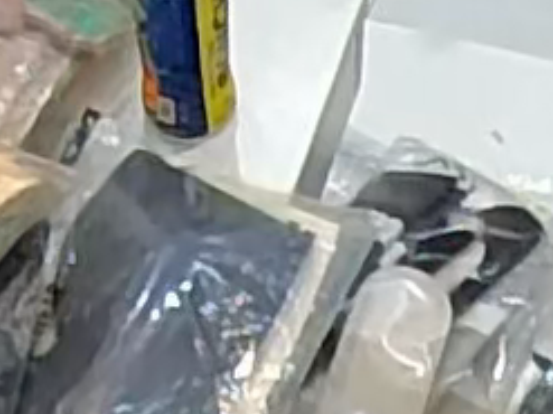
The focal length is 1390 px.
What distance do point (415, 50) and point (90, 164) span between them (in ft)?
1.678

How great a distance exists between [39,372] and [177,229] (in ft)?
0.427

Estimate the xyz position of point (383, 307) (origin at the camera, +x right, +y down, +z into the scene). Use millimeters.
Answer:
(85, 81, 1116)

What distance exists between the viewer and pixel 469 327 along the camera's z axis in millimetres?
1138

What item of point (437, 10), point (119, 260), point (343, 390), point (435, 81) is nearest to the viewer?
point (119, 260)

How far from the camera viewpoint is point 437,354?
3.656ft

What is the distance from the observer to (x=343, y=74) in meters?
1.117

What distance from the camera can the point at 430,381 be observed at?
1103 mm

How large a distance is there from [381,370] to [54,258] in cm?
31.6

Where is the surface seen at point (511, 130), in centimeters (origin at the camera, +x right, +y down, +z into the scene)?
(21.5, -6.9, 130.7)

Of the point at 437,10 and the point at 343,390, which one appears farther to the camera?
the point at 437,10

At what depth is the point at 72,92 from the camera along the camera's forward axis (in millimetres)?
977

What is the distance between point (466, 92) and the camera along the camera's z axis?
1.319 m

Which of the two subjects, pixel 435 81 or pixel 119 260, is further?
pixel 435 81

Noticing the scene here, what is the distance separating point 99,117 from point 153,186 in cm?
7.1

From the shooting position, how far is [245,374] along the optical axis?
821mm

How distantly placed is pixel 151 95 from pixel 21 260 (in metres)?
0.190

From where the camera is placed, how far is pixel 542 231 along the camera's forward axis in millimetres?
1200

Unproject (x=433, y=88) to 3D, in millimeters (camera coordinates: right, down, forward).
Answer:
(144, -109, 1311)

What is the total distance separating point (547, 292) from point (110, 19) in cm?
44.3

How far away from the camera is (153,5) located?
865 millimetres

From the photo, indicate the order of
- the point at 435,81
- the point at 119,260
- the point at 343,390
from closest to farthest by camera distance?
the point at 119,260, the point at 343,390, the point at 435,81
